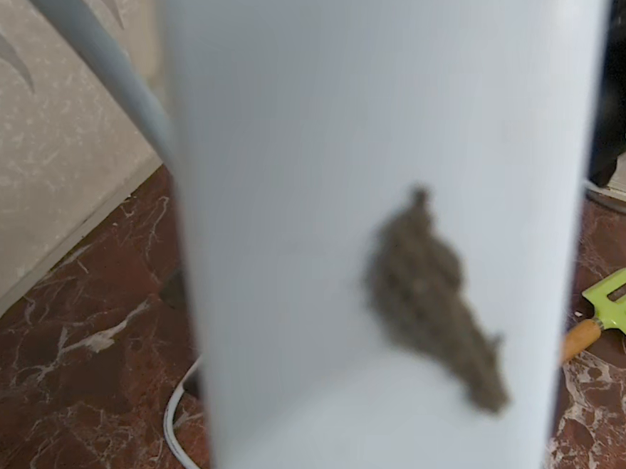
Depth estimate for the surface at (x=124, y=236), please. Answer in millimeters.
576 mm
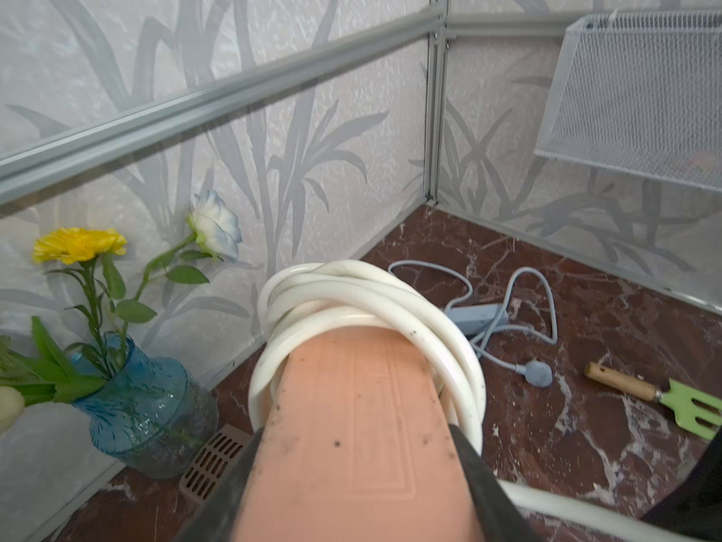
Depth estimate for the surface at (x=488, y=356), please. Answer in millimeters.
488 mm
